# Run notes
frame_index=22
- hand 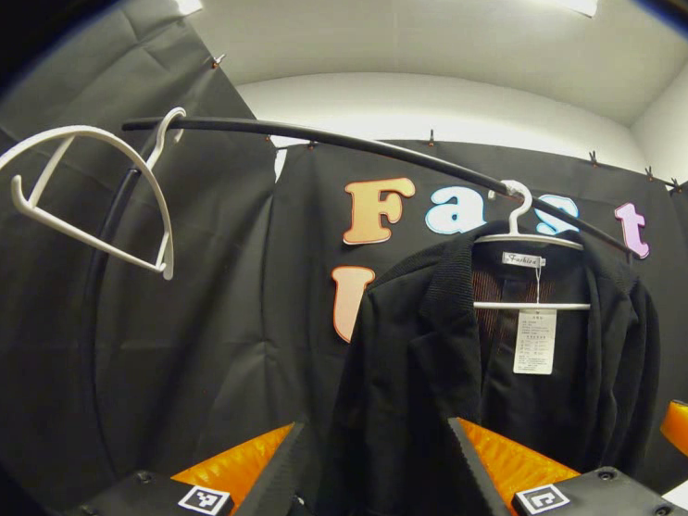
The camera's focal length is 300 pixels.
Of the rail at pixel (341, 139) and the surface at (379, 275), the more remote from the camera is the surface at (379, 275).
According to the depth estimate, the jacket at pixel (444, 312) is 30.0 centimeters from the camera.
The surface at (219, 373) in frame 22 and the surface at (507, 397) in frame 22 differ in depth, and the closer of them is the surface at (507, 397) in frame 22.
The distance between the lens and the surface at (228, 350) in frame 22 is 92.3 centimeters.
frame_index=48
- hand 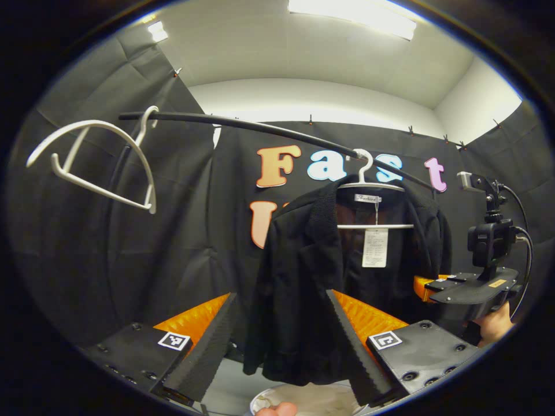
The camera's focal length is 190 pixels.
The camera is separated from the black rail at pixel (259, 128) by 31.2 centimeters.
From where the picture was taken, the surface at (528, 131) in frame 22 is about 131.8 centimeters away.
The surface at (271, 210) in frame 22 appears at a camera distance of 125.4 centimeters.
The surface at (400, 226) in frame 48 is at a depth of 29.6 centimeters.
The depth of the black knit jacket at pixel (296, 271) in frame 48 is 32.4 centimeters.
